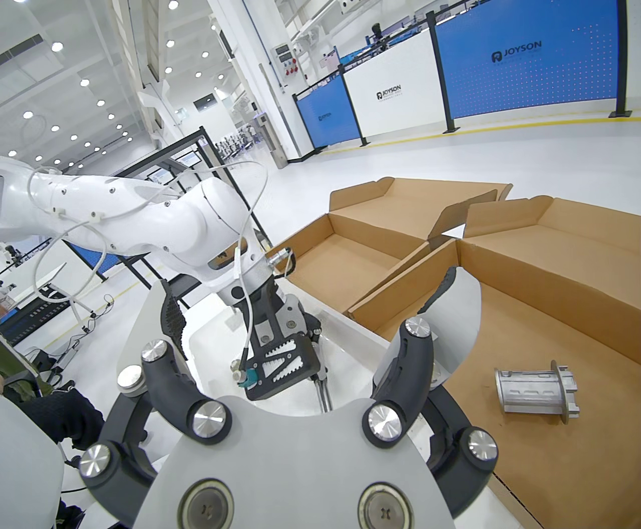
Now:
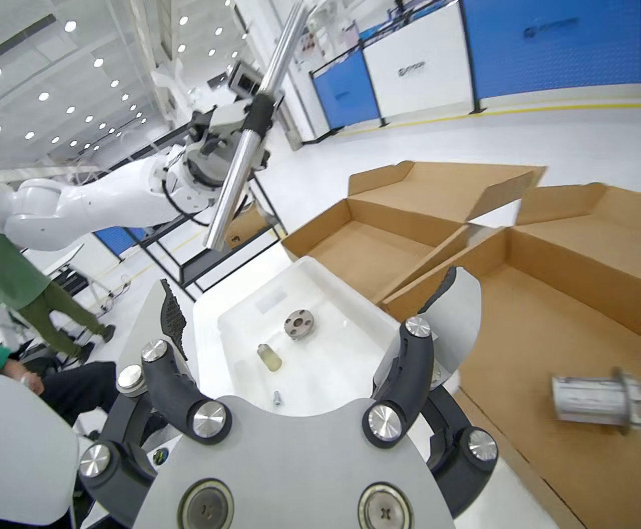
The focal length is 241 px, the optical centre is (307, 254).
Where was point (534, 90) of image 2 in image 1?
[503, 110]
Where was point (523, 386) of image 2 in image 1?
[475, 380]
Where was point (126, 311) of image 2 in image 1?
[109, 332]
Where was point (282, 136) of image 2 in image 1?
[268, 155]
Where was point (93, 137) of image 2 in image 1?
[78, 155]
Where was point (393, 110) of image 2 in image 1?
[372, 130]
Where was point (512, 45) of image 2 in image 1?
[481, 69]
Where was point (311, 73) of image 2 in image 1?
[295, 95]
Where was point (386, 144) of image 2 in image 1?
[367, 162]
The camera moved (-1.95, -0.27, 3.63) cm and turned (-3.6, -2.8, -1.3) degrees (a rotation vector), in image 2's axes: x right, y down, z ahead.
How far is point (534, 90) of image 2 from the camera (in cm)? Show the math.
Match in image 1: (503, 110)
Lens distortion: too large to triangulate
Depth by eye ≈ 211.8 cm
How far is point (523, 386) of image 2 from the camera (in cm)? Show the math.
Match in image 1: (475, 380)
Lens distortion: too large to triangulate
Depth by eye ≈ 23.4 cm
